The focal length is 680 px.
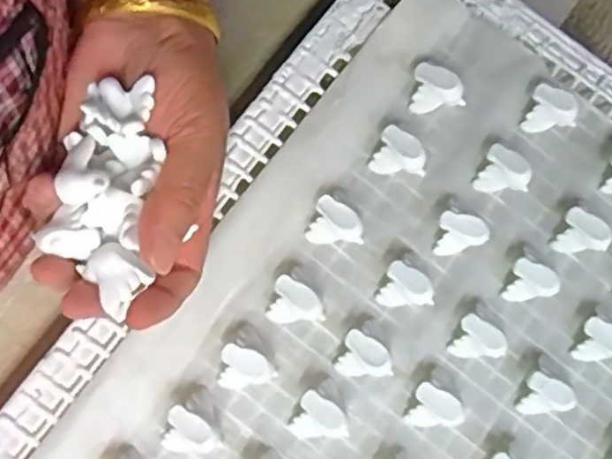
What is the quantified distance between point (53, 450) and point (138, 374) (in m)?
0.051

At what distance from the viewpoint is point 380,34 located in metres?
0.382

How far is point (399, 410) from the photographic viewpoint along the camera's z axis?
1.172ft

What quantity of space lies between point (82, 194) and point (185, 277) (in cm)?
6.4

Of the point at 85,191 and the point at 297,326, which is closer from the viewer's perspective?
the point at 85,191

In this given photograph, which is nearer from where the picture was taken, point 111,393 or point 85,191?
point 85,191

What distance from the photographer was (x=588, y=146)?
0.392m

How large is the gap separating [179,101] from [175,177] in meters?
0.034

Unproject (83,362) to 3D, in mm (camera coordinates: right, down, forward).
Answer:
(-107, 64, 325)

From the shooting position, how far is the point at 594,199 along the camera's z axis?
15.21 inches

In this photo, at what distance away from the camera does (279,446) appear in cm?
34.2

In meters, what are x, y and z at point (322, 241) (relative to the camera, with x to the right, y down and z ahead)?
(0.008, 0.006, 0.355)

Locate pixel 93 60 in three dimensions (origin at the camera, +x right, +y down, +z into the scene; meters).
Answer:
(-0.096, -0.076, 0.304)

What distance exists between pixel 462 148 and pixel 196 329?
0.172 meters

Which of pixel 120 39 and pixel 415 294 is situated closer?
pixel 120 39

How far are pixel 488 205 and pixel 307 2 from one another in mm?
181

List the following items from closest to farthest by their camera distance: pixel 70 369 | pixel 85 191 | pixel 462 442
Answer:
pixel 85 191 → pixel 70 369 → pixel 462 442

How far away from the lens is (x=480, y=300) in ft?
1.214

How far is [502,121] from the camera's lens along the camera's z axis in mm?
383

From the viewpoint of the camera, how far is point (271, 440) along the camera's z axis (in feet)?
1.121

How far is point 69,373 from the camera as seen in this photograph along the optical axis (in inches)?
12.70

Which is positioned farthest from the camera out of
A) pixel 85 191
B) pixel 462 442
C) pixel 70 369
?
pixel 462 442

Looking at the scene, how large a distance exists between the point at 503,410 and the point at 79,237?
9.18 inches
